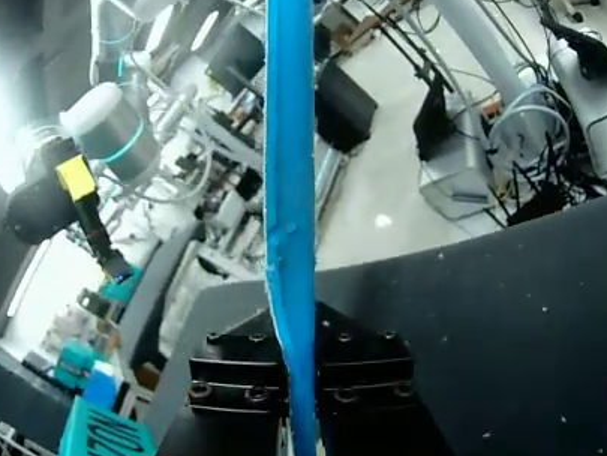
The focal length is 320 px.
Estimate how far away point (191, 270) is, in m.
1.253
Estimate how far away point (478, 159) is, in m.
0.838
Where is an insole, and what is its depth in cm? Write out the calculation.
Position in the image: (291, 201)
Edge pixels: (266, 225), (314, 225)
Apparent size = 314 − 266 = 48 px
Real size ≈ 1.2 cm
Depth = focal length × real size / apparent size = 320 × 1.2 / 48 = 8.0 cm
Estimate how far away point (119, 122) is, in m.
0.429
